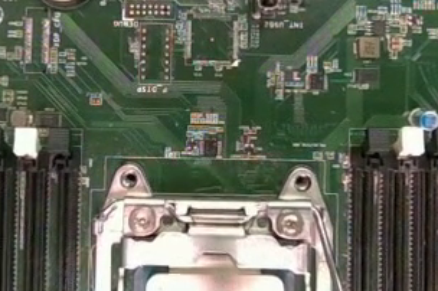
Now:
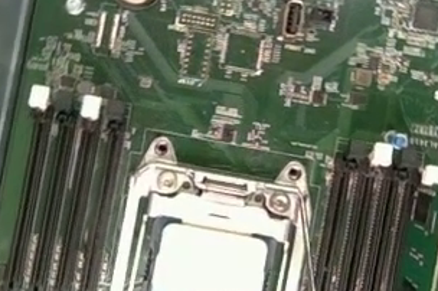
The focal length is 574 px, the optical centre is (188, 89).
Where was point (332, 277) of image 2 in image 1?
out of view
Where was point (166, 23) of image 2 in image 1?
[110, 20]
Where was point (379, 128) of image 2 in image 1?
[400, 109]
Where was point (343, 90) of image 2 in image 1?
[346, 67]
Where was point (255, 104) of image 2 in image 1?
[239, 103]
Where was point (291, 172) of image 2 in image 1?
[298, 181]
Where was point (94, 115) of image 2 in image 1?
[32, 152]
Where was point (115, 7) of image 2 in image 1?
[43, 11]
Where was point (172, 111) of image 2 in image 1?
[135, 130]
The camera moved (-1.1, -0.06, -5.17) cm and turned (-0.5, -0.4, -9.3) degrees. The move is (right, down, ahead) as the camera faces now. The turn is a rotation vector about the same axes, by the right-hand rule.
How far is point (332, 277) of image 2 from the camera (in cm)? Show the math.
In image 1: out of view, so can't triangulate
Depth by eye ≈ 23.3 cm
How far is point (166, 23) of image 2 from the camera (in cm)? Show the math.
In image 1: (110, 20)
Lens distortion: small
With the camera's turn undone = (110, 20) rotated by (0.5, 0.4, 9.3) degrees = (127, 4)
Disparity in x = 127 - 166 = -39 px
Pixels from centre = 127 - 188 = -61 px
Depth = (focal length · move right - pixels from centre · move ahead) / disparity = (574 · (-1.1) - (-61) · (-5.17)) / (-39) = (-631.4 - 315.37) / (-39) = -946.77 / (-39) = 24.3 cm
